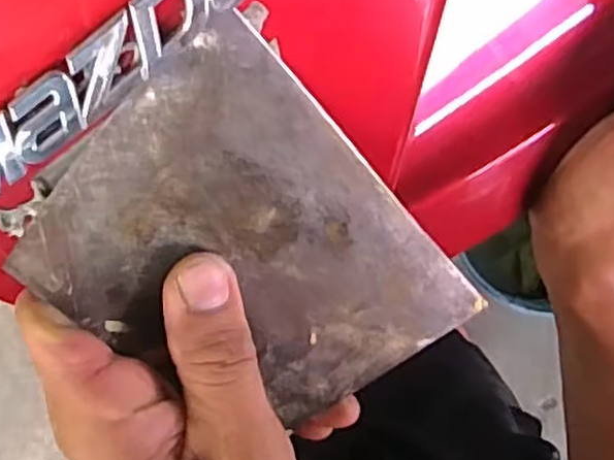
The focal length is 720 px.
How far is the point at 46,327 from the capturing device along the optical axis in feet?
0.67

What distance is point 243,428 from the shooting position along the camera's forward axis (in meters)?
0.21

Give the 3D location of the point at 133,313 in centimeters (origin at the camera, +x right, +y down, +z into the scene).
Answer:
(-5.4, 2.6, 22.1)

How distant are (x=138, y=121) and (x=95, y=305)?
5.9cm

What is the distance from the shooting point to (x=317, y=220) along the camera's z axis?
0.761 feet

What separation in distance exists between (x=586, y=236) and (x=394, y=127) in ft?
0.32

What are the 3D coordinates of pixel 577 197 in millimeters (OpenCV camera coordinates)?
(98, -12, 274)

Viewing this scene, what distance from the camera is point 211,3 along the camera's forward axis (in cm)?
17.8

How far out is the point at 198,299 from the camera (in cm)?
21.5

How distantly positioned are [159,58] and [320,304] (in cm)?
10.1

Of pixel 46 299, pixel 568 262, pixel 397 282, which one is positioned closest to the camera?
pixel 46 299

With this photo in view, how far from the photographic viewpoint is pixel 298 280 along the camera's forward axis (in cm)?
23.7

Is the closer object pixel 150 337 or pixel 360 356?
pixel 150 337

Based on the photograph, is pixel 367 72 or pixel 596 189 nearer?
pixel 367 72

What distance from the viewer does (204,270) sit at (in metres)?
0.22

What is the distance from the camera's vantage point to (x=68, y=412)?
0.676ft

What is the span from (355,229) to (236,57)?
2.88 inches

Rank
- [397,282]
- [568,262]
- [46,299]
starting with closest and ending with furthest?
[46,299] → [397,282] → [568,262]

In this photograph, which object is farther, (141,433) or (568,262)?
(568,262)

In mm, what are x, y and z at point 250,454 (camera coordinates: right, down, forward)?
(-17, 67, 213)

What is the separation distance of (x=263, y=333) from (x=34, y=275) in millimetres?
77

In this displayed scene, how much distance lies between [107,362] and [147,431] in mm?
24

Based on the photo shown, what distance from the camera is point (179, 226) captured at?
8.55 inches
